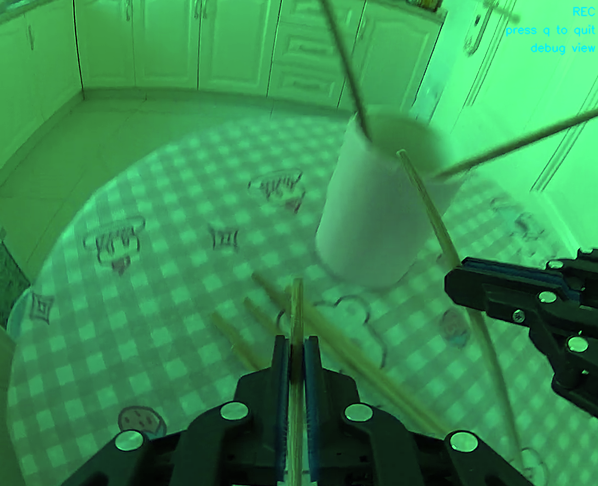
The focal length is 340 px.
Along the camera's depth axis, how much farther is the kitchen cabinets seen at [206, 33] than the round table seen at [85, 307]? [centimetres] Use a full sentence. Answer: The depth gap between the round table seen at [85, 307] and the farther kitchen cabinets seen at [206, 33] is 128.0 cm.
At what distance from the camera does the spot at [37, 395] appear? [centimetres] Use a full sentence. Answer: By my estimate, the spot at [37, 395] is 14.9 cm from the camera.
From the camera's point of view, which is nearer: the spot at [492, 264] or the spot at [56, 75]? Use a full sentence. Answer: Between the spot at [56, 75] and the spot at [492, 264], the nearer to the camera turns out to be the spot at [492, 264].
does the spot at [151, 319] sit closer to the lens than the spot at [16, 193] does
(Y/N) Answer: Y
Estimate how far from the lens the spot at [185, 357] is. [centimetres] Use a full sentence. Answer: The spot at [185, 357] is at a depth of 19.2 cm.
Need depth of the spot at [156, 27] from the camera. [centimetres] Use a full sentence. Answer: The distance between the camera and the spot at [156, 27] comes out to 142.9 cm.
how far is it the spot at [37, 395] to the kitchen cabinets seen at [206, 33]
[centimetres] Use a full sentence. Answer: The actual distance between the spot at [37, 395] and the kitchen cabinets seen at [206, 33] is close to 180.8 cm.
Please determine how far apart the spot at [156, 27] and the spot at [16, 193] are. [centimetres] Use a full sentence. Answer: Measured point to point, the spot at [156, 27] and the spot at [16, 193] are 109.2 cm apart.
